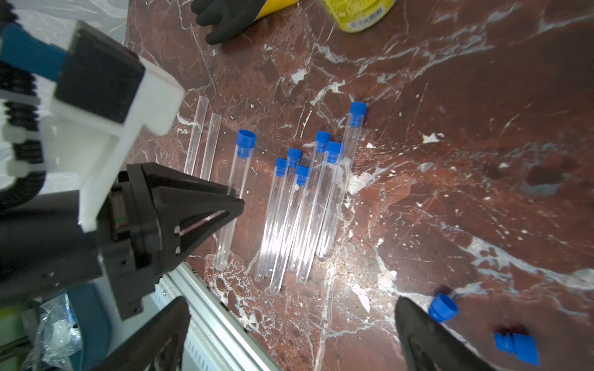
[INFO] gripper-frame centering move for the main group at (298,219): right by 0.3 inches, then down by 2.3 inches
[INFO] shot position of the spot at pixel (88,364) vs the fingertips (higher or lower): lower
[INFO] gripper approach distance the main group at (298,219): 5.8 inches
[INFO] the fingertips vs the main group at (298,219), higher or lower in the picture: lower
